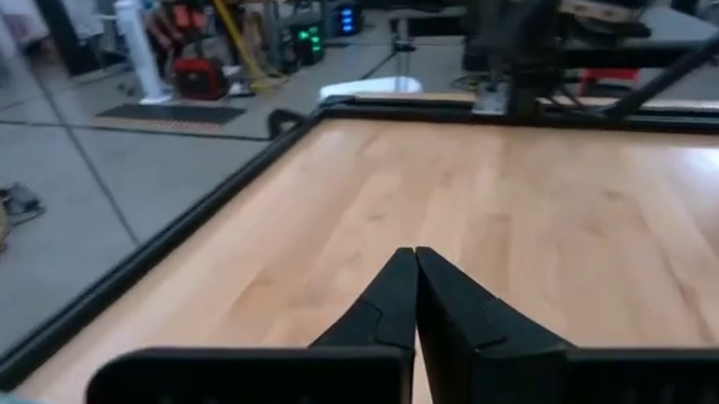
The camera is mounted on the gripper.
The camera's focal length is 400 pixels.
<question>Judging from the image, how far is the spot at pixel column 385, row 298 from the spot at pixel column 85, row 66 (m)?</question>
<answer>Approx. 6.150 m.</answer>
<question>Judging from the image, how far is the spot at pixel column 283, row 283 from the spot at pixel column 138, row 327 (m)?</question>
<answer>Approx. 0.126 m.</answer>
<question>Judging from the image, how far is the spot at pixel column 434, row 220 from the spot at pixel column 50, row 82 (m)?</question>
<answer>Approx. 6.034 m.</answer>
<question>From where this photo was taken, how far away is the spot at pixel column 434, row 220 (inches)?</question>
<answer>Approx. 18.0 in.</answer>
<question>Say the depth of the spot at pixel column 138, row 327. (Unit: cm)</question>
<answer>Approx. 35.4 cm.</answer>
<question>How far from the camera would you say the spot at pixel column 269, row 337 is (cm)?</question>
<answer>Approx. 33.1 cm.</answer>
